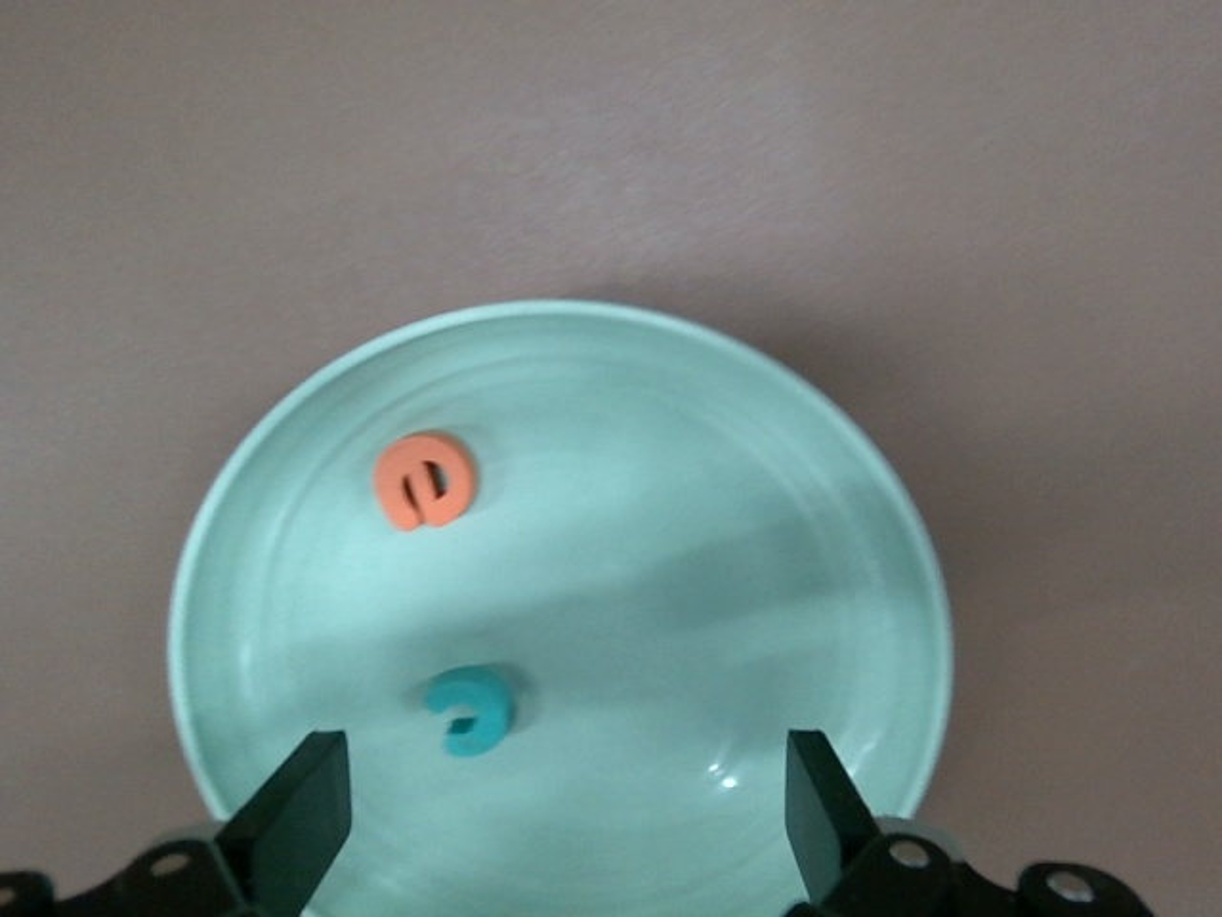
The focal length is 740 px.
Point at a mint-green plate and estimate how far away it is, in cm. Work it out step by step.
Location: (694, 568)
Edge pixels: (172, 609), (946, 609)
Span in pixels = 946 − 172 = 774 px
Actual span ≈ 18.9 cm
Distance = focal length × actual span / span in pixels = 740 × 18.9 / 774 = 18.1 cm
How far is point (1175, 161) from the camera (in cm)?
18.2
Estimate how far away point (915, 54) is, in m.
0.176
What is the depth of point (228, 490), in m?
0.175
